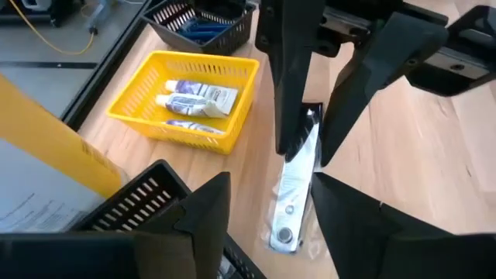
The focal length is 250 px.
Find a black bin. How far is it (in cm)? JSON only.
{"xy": [167, 15], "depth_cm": 42.1}
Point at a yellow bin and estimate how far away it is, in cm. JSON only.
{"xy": [229, 72], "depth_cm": 31.4}
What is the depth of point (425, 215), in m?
0.227
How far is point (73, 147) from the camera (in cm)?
21.3
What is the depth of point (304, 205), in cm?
9.7
